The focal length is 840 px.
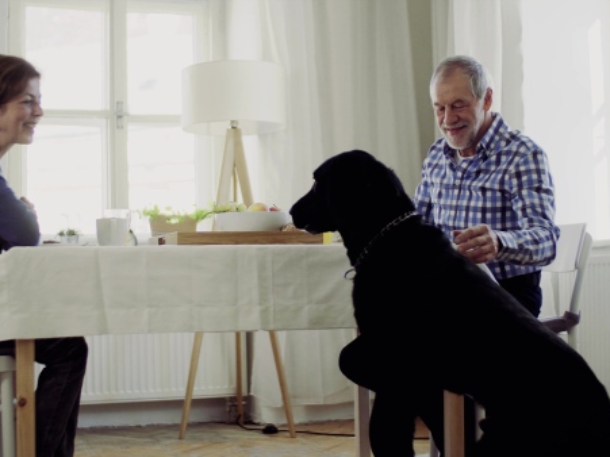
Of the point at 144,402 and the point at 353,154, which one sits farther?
the point at 144,402

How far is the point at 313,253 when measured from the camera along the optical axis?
186 centimetres

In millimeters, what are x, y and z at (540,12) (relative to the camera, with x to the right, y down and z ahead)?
(960, -881, 3497)

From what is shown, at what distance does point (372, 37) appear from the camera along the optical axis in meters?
3.98

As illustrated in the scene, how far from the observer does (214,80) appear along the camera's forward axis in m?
3.31

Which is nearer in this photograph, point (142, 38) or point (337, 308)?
point (337, 308)

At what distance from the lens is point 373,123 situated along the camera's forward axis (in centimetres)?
394

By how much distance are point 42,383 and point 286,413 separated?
1676 mm

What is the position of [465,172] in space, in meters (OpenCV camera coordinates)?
(0.42, -0.15, 2.21)

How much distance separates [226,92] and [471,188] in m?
1.41

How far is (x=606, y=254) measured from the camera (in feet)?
10.1

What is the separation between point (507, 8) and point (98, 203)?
6.45ft

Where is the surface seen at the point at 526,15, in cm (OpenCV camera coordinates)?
(90, -87, 348)

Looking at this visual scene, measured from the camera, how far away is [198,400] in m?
3.78

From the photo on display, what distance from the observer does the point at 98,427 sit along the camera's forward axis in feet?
11.9

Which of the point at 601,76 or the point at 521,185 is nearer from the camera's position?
the point at 521,185

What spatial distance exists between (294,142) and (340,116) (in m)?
0.26

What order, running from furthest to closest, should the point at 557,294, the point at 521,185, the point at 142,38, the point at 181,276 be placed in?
the point at 142,38 > the point at 557,294 > the point at 521,185 > the point at 181,276

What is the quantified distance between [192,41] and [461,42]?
4.22 feet

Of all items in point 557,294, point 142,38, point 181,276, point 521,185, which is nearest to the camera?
point 181,276

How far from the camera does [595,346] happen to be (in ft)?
10.2

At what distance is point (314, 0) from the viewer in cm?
389

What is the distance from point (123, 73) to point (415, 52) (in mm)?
1400
